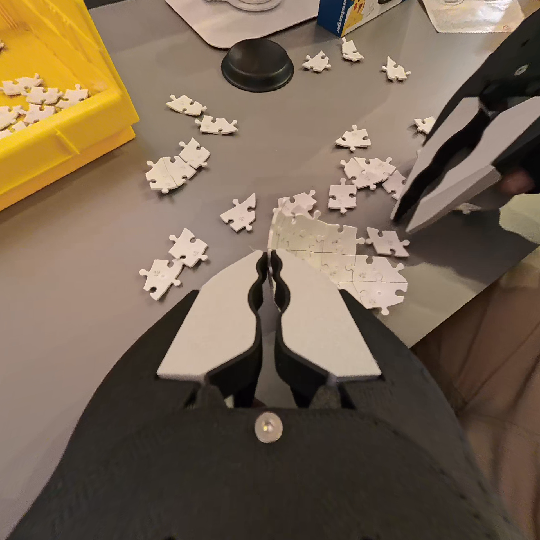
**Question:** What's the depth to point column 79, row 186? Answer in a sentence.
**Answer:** It's roughly 21.9 cm from the lens.

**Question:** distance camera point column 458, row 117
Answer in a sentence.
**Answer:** That's 17.7 cm.

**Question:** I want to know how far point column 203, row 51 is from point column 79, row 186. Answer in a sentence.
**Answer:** They're about 24.1 cm apart.

